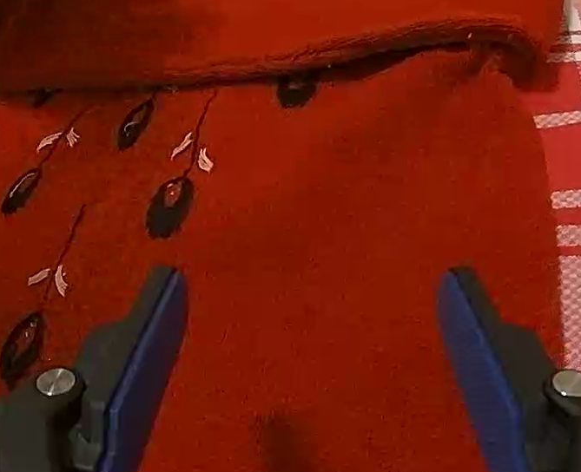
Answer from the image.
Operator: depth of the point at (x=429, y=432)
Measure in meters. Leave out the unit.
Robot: 0.124
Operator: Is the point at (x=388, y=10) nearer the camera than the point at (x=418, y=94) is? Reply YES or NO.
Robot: NO.
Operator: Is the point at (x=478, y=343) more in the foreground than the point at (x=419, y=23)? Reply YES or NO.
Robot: YES.
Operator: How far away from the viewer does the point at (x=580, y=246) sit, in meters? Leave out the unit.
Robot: 0.141
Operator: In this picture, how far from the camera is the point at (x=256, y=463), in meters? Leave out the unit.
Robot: 0.133
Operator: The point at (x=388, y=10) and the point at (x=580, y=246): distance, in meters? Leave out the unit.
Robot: 0.134
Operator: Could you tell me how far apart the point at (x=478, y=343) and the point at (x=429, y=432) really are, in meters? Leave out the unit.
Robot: 0.045
